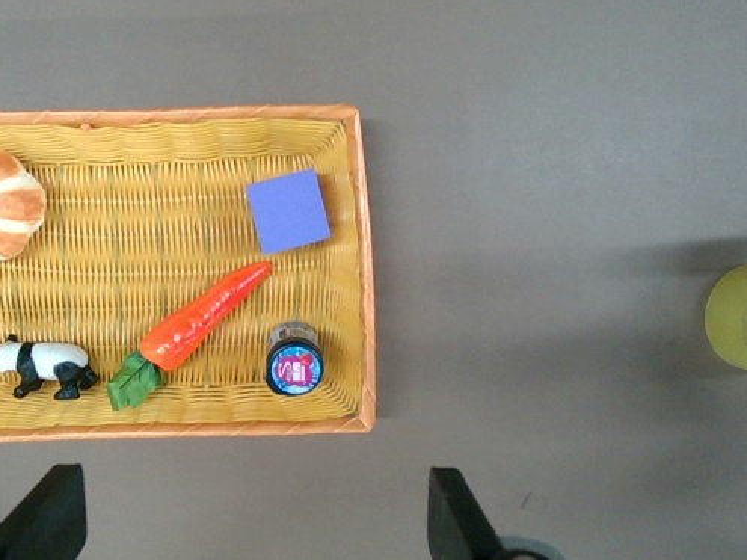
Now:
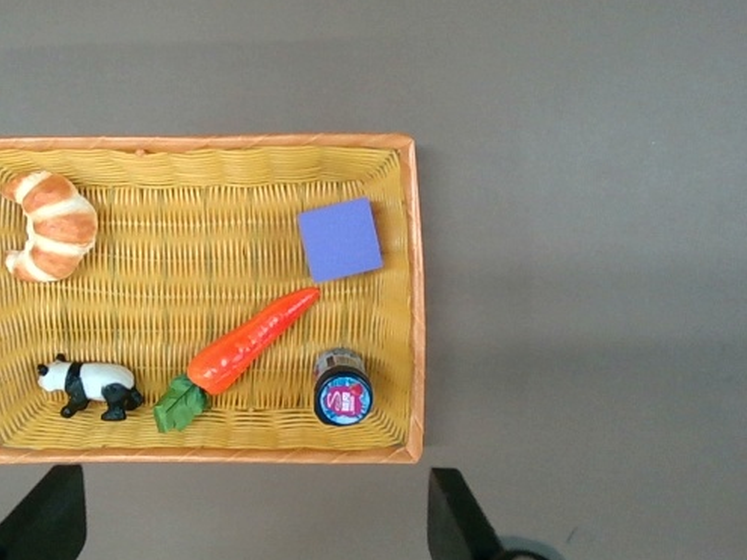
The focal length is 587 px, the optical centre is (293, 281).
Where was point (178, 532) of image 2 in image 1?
[137, 511]
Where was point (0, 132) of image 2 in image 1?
out of view
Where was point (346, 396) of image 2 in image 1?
[296, 366]
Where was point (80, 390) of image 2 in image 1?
[32, 369]
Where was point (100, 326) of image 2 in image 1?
[52, 306]
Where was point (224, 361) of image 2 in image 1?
[176, 336]
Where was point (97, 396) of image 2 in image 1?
[49, 375]
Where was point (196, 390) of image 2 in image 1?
[150, 366]
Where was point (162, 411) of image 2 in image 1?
[115, 388]
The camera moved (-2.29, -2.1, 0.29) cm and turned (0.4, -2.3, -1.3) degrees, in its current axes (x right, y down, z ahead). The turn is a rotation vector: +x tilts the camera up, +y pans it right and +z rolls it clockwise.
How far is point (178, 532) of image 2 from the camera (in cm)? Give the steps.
In image 1: (137, 511)
Lens distortion: small
With the camera's turn undone = (137, 511) rotated by (-0.4, 2.3, 1.3) degrees = (156, 510)
Parallax in x = 156 - 178 = -22 px
Pixels from centre = 156 - 293 = -137 px
Depth = (focal length * move right - pixels from centre * move ahead) / parallax = (587 * (-2.29) - (-137) * 0.29) / (-22) = (-1344.23 - (-39.73)) / (-22) = -1304.5 / (-22) = 59.3 cm
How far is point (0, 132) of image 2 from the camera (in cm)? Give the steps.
In image 1: out of view, so can't triangulate
Estimated depth ≈ 54.8 cm
